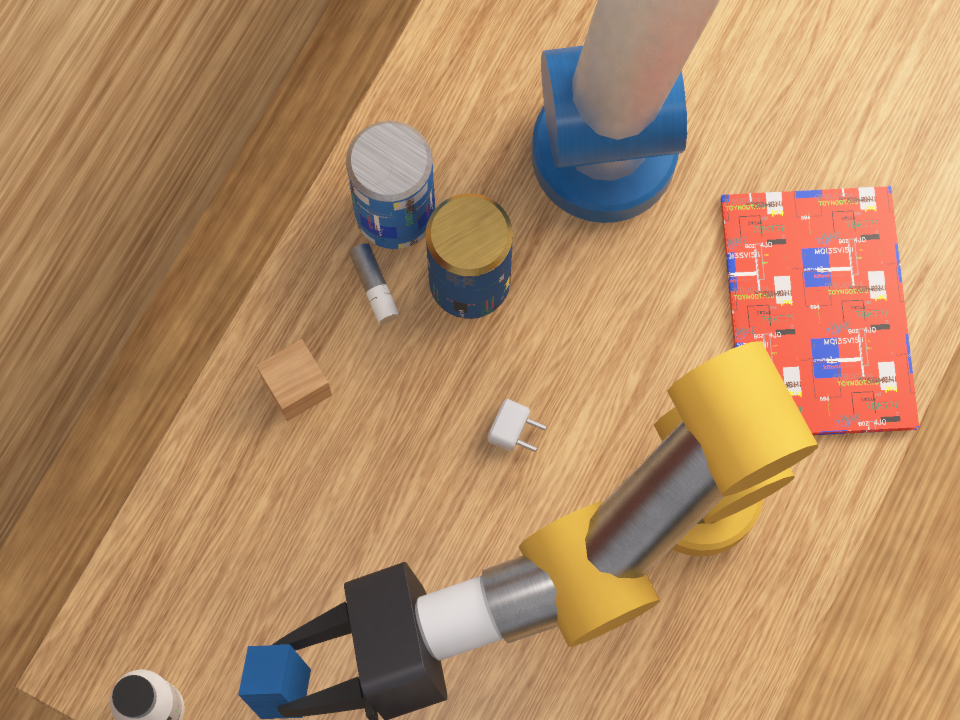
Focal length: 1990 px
<question>How far does the battery at (374, 283) lie from the point of view of this shot?</question>
<answer>Maybe 160 cm.</answer>
<question>How far does the block at (294, 380) lie from the point of view of this shot?</question>
<answer>Maybe 155 cm.</answer>
<question>How far does the charger at (512, 426) lie from the point of view of this shot?</question>
<answer>Maybe 156 cm.</answer>
<question>How far does the can at (469, 255) lie from the point of view of this shot?</question>
<answer>Maybe 149 cm.</answer>
<question>How far does the point at (549, 197) lie from the point of view of this shot?</question>
<answer>Maybe 163 cm.</answer>
<question>How far does the point at (917, 449) lie from the point of view of this shot?</question>
<answer>Maybe 232 cm.</answer>
<question>What distance separates the point at (895, 413) from the camera?</question>
<answer>158 cm.</answer>
<question>What's the as-the-crow-flies distance from the can at (469, 255) to the battery at (374, 283)?</question>
<answer>It's about 13 cm.</answer>
